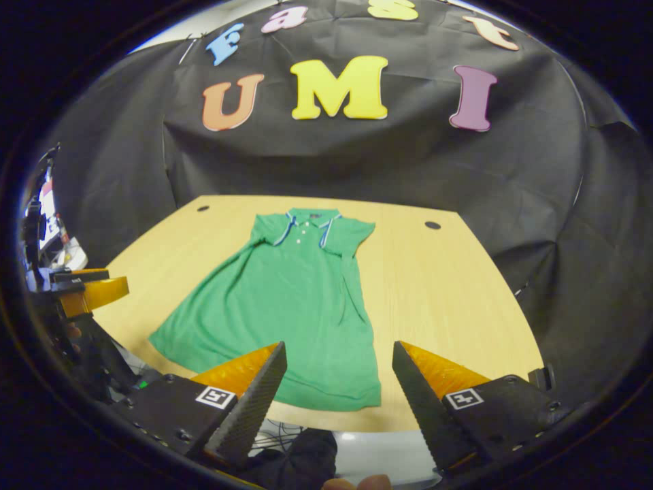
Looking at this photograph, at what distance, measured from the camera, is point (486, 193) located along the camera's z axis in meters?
0.611

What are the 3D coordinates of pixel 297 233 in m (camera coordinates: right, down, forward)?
(-0.077, -0.036, 0.573)

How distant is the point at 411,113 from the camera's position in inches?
21.50

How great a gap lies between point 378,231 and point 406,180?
0.287 meters

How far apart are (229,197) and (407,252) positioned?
2.411ft

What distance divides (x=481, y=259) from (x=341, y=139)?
0.626 metres

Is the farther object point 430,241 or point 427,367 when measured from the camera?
point 430,241

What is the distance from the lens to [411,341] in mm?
301

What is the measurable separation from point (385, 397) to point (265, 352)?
0.722ft

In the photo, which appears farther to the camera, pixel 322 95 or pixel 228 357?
pixel 322 95

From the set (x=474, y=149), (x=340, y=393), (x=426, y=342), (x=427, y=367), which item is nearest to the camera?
(x=427, y=367)

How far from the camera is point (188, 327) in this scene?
0.970 feet

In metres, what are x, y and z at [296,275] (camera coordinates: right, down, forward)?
(-0.061, 0.070, 0.438)

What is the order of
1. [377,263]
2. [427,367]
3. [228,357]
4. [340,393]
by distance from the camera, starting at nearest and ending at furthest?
[427,367] → [340,393] → [228,357] → [377,263]

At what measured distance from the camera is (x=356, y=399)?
0.720 ft

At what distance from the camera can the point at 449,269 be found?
1.489ft

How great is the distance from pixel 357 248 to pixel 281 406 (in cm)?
41.7

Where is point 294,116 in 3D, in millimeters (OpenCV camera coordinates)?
(-124, -533, 658)

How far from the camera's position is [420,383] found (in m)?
0.083

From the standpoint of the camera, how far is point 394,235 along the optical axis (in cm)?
58.2

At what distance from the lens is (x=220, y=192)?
0.921 m

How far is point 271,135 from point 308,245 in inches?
21.23

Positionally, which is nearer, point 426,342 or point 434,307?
point 426,342
